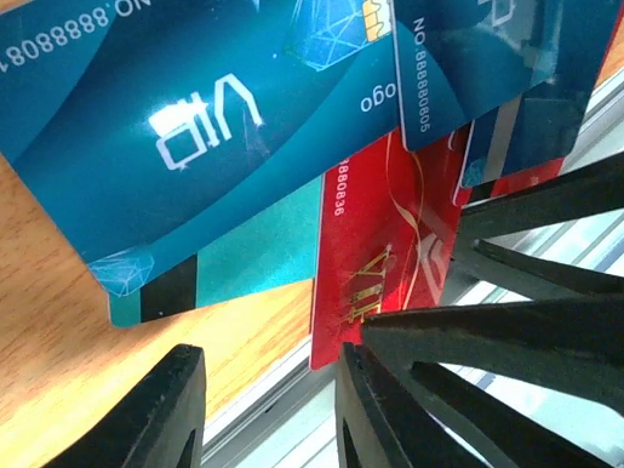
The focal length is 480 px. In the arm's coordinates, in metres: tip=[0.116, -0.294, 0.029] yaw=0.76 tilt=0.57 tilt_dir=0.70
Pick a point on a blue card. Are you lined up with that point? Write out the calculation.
Blue card: at (176, 90)
Going straight down, the gripper lands at: (224, 312)
Offset right in the image ≈ -0.008 m
Offset up in the image ≈ 0.054 m
Image right, in the arm's axes = (cos(yaw), sin(yaw)) = (cos(0.76), sin(0.76)) = (0.725, 0.689)
Image up, in the arm's axes = (-sin(yaw), cos(yaw)) = (-0.689, 0.725)
Move = offset right × image right + offset up × image up = -0.008 × (0.725, 0.689) + 0.054 × (-0.689, 0.725) = (-0.043, 0.034) m
New position = tip + move = (0.116, -0.294) + (-0.043, 0.034) = (0.073, -0.260) m
Distance to move = √((-0.043)² + 0.034²) = 0.055 m
Lined up (within 0.02 m)? 0.055 ≥ 0.02, so no
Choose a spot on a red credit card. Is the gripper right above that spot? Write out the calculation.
Red credit card: at (390, 217)
Going straight down, the gripper lands at: (224, 312)
Offset right in the image ≈ 0.048 m
Offset up in the image ≈ 0.013 m
Image right, in the arm's axes = (cos(yaw), sin(yaw)) = (cos(0.76), sin(0.76)) = (0.725, 0.689)
Image up, in the arm's axes = (-sin(yaw), cos(yaw)) = (-0.689, 0.725)
Move = offset right × image right + offset up × image up = 0.048 × (0.725, 0.689) + 0.013 × (-0.689, 0.725) = (0.026, 0.042) m
New position = tip + move = (0.116, -0.294) + (0.026, 0.042) = (0.142, -0.252) m
Distance to move = √(0.026² + 0.042²) = 0.049 m
Lined up (within 0.02 m)? 0.049 ≥ 0.02, so no
